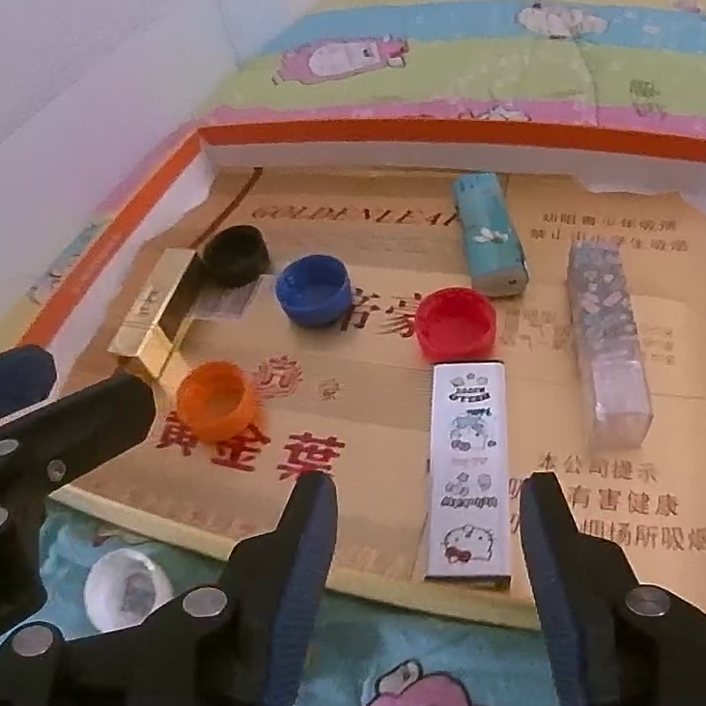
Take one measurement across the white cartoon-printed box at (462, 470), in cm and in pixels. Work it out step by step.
Physical size ≈ 2.4 cm
Endpoints: (430, 470), (507, 470)
Size in the image = 507 - 430 = 77 px
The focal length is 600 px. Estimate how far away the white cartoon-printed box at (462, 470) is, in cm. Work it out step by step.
Distance from the camera = focal length * physical size / size in the image = 600 * 2.4 / 77 = 18.7 cm
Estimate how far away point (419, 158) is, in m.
0.308
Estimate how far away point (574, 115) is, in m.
0.348
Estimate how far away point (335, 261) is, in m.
0.240
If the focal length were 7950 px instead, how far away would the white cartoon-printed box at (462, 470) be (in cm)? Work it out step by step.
Distance from the camera = focal length * physical size / size in the image = 7950 * 2.4 / 77 = 247.8 cm
